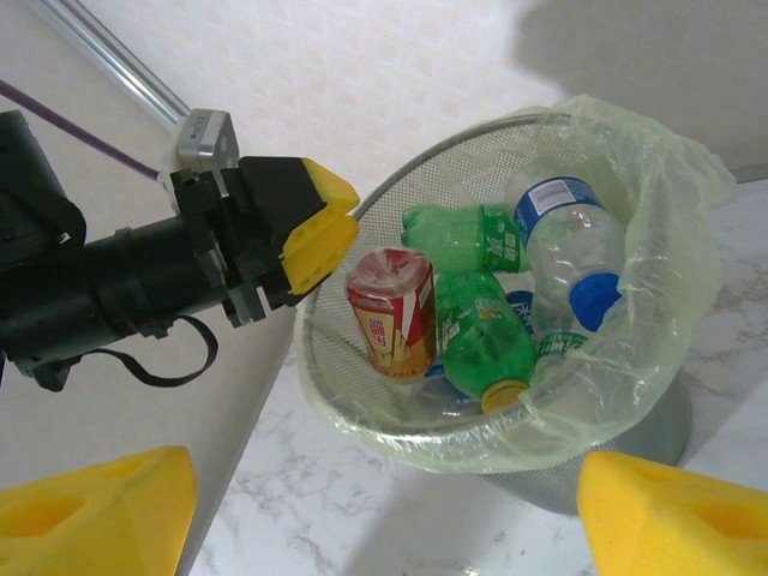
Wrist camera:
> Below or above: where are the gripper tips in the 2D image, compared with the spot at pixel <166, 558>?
above
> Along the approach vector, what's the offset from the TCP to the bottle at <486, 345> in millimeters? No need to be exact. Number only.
191
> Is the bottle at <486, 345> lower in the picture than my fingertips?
no
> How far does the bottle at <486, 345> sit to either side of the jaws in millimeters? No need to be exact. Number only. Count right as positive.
63
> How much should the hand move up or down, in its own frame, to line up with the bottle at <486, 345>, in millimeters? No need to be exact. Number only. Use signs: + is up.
-84
